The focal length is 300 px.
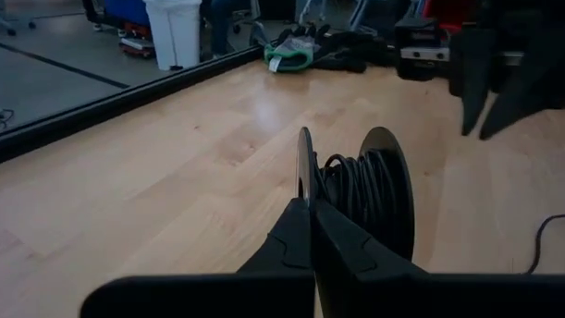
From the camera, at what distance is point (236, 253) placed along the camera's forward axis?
19.8cm

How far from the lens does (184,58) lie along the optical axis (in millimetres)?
2729

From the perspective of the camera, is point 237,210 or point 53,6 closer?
point 237,210

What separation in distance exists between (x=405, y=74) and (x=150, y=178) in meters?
0.25

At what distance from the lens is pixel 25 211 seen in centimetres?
21.5

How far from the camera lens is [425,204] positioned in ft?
0.83

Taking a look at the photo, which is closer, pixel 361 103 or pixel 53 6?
pixel 361 103

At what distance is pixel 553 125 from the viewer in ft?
1.36

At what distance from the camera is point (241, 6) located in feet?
9.00

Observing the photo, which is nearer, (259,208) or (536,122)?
(259,208)

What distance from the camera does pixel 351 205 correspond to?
0.402 feet

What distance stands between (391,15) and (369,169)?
3184 millimetres

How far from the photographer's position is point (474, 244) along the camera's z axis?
22.0 cm

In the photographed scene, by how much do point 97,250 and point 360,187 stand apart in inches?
6.77

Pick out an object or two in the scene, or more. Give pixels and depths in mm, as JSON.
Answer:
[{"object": "small black spool", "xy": [362, 189], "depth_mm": 126}]

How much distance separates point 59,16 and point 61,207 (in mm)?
5165

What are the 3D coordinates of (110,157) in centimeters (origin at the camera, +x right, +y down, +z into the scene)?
(-15.8, -0.1, 27.5)

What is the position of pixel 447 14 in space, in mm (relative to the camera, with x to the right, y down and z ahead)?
(887, -780, 1591)
